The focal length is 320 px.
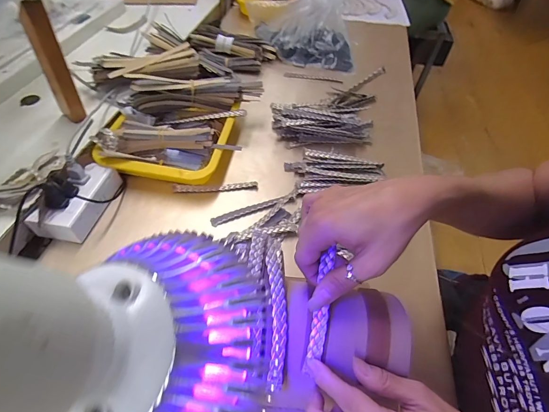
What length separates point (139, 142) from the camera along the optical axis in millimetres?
500

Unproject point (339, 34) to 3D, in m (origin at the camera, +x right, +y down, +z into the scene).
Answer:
(0.155, -0.409, 0.768)

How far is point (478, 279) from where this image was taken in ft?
1.521

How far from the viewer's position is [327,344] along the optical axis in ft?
0.883

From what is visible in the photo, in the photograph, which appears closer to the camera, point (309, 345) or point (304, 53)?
point (309, 345)

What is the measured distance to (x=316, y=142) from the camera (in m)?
0.582

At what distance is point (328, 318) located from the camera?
269 millimetres

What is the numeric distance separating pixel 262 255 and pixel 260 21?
0.728m

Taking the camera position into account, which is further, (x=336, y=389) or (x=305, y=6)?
(x=305, y=6)

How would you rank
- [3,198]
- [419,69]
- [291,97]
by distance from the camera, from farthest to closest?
[419,69]
[291,97]
[3,198]

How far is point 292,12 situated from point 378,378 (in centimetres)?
78.4

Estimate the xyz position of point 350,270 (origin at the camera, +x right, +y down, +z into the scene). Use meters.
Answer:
(0.059, 0.051, 0.252)

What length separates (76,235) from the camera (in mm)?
415

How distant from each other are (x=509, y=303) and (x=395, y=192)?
114 millimetres

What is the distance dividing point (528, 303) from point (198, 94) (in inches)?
20.95

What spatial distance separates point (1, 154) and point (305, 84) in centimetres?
58.5

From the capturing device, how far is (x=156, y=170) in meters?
0.470

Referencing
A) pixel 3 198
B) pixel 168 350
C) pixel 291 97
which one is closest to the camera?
pixel 168 350

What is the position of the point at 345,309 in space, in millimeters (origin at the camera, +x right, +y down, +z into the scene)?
(61, 89, 275)

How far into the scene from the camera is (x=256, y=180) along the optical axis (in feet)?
1.713

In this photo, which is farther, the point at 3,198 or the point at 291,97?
the point at 291,97

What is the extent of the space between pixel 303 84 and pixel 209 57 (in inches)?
8.67

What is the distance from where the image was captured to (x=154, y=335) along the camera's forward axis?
87 millimetres
